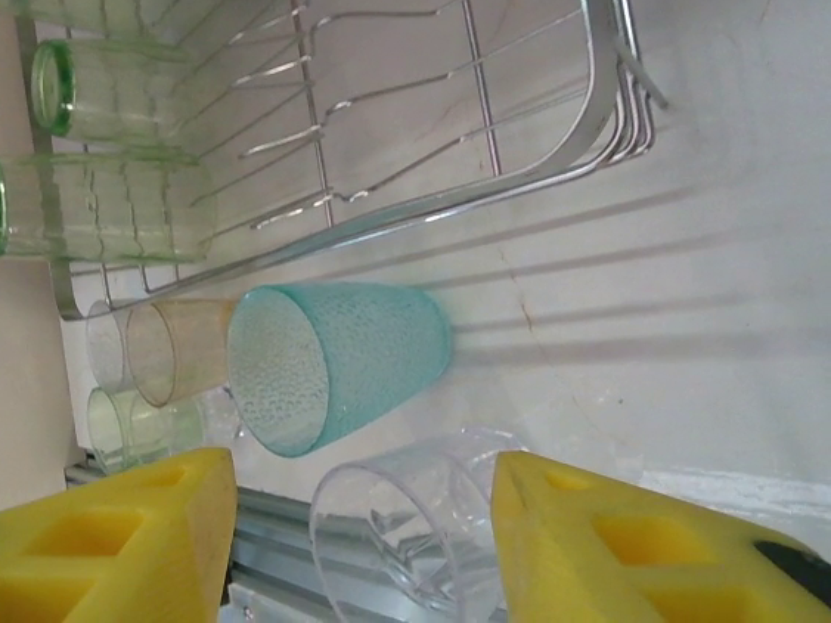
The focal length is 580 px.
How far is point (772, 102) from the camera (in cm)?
19.8
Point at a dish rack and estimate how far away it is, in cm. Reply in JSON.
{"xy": [406, 70], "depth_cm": 30.8}
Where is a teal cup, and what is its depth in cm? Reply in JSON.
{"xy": [323, 356], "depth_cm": 23.1}
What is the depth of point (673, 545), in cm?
6.8
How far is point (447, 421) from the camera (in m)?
0.313
